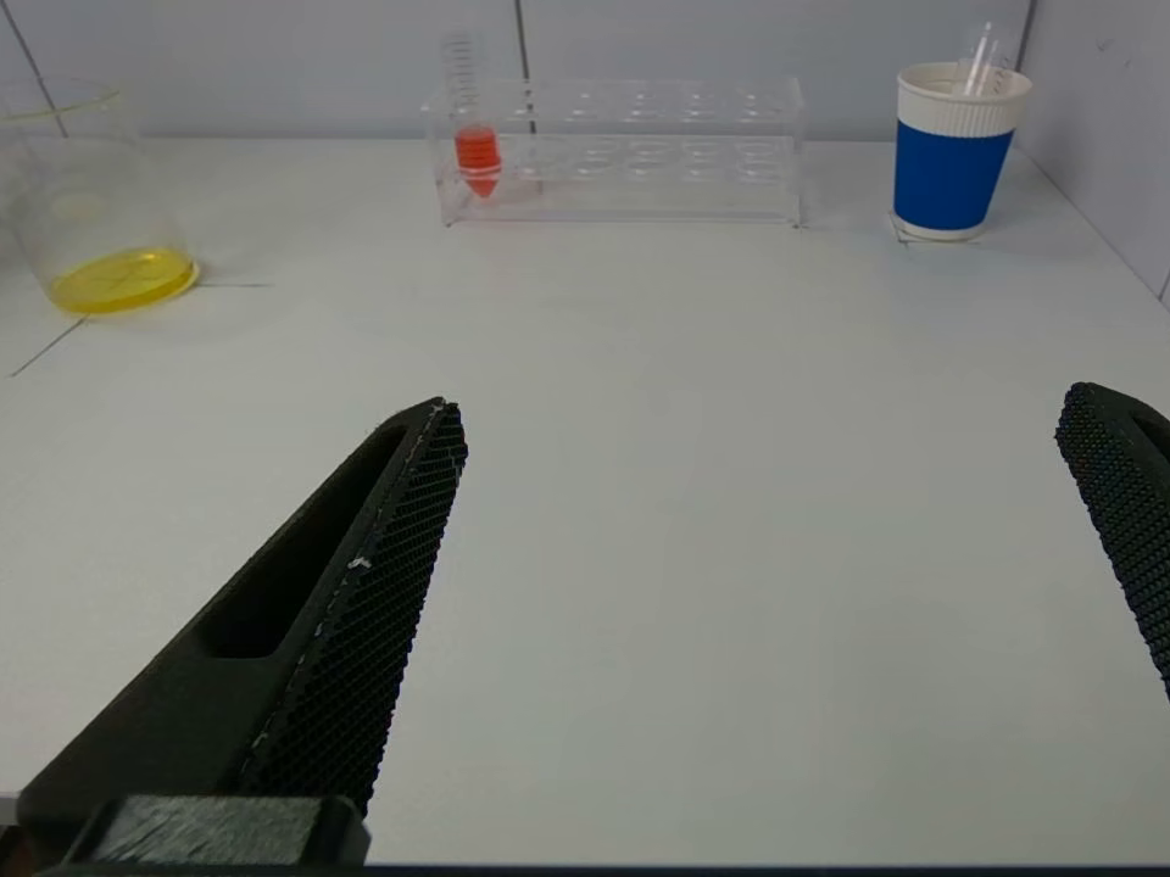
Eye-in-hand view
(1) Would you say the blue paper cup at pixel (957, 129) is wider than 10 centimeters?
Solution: no
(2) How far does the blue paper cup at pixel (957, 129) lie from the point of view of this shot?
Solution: I'd estimate 45.2 centimeters.
